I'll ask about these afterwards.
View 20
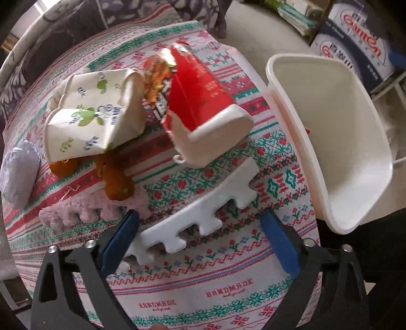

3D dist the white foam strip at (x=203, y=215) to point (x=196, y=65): 10.5 centimetres
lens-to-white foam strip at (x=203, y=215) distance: 10.7 centimetres
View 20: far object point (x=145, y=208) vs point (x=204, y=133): point (x=145, y=208)
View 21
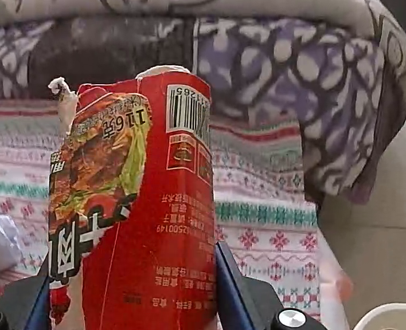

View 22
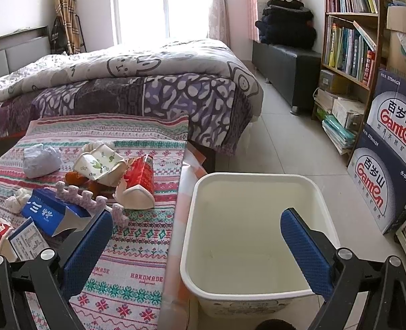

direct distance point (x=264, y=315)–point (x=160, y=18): 291.0 centimetres
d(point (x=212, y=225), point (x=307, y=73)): 105.5 centimetres
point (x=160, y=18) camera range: 212.0 centimetres
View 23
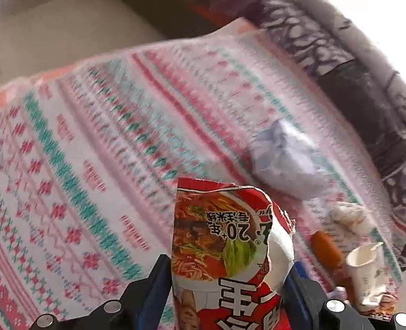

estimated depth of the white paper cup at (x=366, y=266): 22.5 centimetres
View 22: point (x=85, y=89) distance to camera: 61.1 centimetres
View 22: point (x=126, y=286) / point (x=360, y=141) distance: 89.5 centimetres
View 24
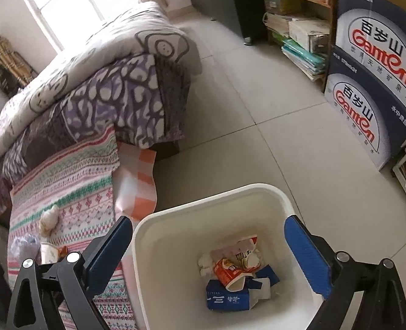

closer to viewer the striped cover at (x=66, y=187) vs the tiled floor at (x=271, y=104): the striped cover
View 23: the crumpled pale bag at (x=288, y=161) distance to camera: 25.7 centimetres
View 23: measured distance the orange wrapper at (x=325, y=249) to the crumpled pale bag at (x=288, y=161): 12.7 centimetres
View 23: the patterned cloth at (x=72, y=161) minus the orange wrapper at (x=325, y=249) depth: -3.9 centimetres
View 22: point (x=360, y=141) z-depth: 66.0 centimetres
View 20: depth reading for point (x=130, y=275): 10.8 centimetres
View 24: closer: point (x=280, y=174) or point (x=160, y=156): point (x=280, y=174)
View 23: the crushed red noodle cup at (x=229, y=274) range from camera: 8.6 centimetres
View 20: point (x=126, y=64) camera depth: 14.4 centimetres
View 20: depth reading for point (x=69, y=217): 11.1 centimetres
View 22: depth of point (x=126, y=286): 21.0 centimetres
